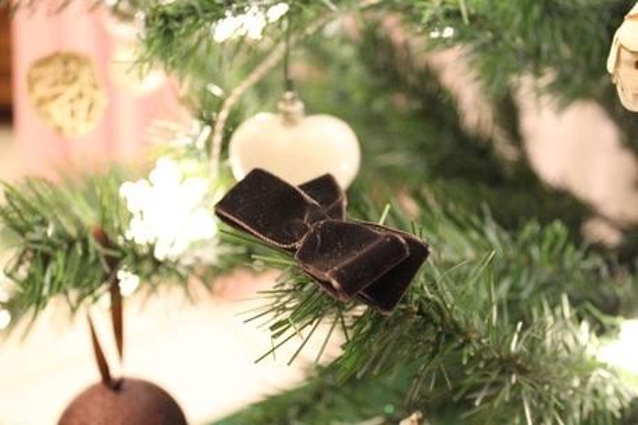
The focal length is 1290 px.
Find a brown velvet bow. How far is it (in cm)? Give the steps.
Position in the image: (327, 236)
Endpoints: (232, 189), (410, 281)
Size in the image = sqrt((410 - 232)^2 + (281 - 189)^2) = 200 px
True size ≈ 7.6 cm
Distance = focal length * true size / size in the image = 1290 * 7.6 / 200 = 49.0 cm
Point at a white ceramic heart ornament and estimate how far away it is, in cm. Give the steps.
Position in the image: (295, 145)
Endpoints: (231, 139), (359, 150)
Size in the image = sqrt((359 - 231)^2 + (150 - 139)^2) = 128 px
True size ≈ 5.9 cm
Distance = focal length * true size / size in the image = 1290 * 5.9 / 128 = 59.5 cm
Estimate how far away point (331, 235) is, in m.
0.489
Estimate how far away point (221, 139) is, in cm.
64.8
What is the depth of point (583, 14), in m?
0.604
